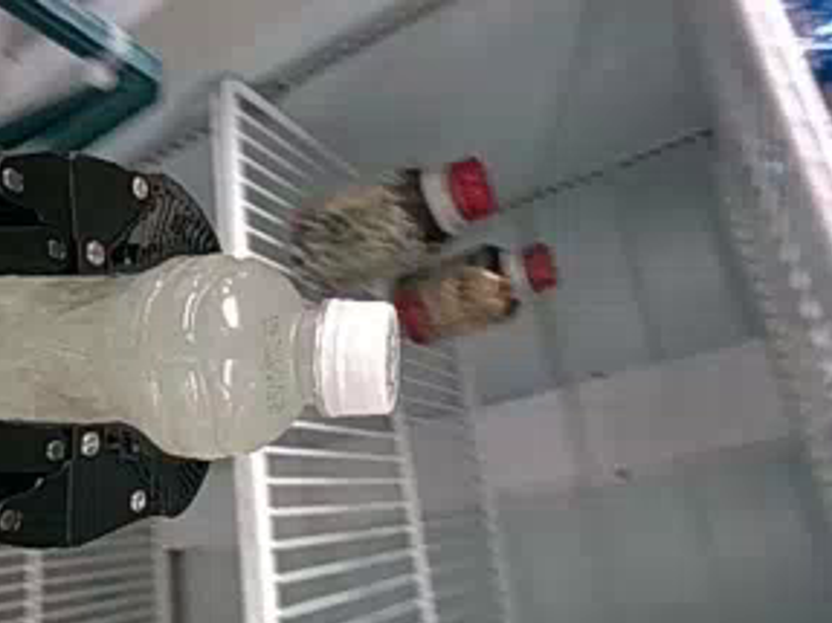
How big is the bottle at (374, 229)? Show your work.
Real span ≈ 13.0 cm
Edge pixels: (294, 259), (490, 188)
Apparent span = √((490 − 294)² + (259 − 188)²) = 208 px
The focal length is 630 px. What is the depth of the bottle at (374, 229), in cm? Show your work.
Distance from the camera = focal length × real span / apparent span = 630 × 13.0 / 208 = 39.4 cm
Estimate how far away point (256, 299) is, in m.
0.156
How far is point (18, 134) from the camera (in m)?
0.255
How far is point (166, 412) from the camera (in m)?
0.145
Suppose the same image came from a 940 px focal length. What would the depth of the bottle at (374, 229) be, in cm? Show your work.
Distance from the camera = focal length × real span / apparent span = 940 × 13.0 / 208 = 58.8 cm
